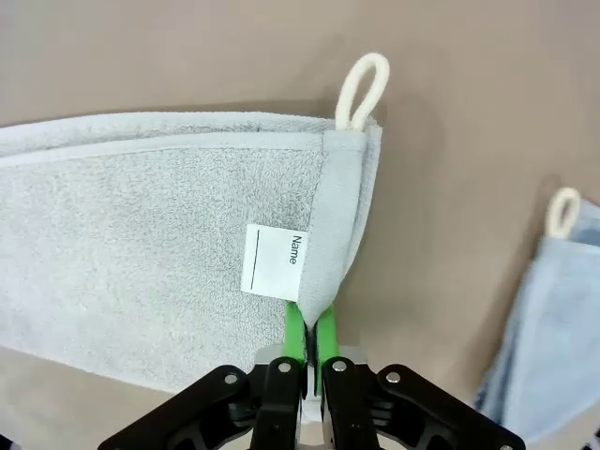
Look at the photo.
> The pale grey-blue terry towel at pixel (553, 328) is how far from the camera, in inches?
7.0
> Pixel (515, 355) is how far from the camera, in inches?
7.1
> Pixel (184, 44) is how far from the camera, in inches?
5.5
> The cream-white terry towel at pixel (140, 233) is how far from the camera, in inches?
6.5
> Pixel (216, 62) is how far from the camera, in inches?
5.7
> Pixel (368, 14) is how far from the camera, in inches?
5.3
